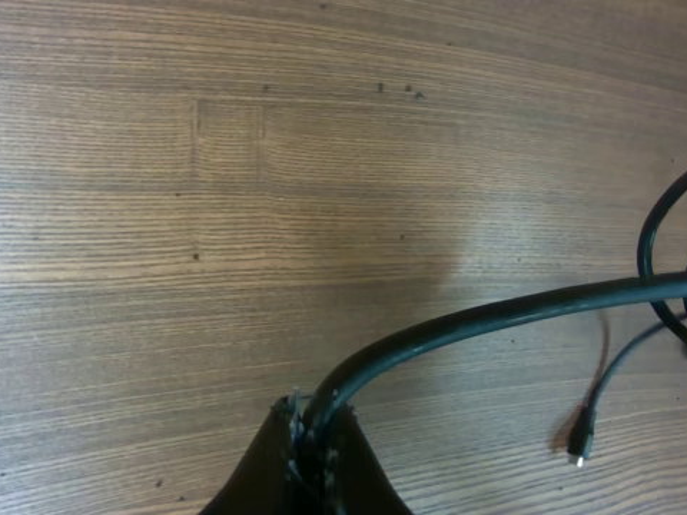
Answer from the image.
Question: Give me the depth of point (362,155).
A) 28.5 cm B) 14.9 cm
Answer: A

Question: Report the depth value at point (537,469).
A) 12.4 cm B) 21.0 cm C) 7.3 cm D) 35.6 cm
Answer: D

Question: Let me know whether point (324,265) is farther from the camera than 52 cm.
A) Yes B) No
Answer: B

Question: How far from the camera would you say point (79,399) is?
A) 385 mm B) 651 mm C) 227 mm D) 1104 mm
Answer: C

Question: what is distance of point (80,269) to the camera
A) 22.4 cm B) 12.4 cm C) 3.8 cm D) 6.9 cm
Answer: A

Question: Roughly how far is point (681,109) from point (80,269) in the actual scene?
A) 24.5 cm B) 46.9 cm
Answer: B

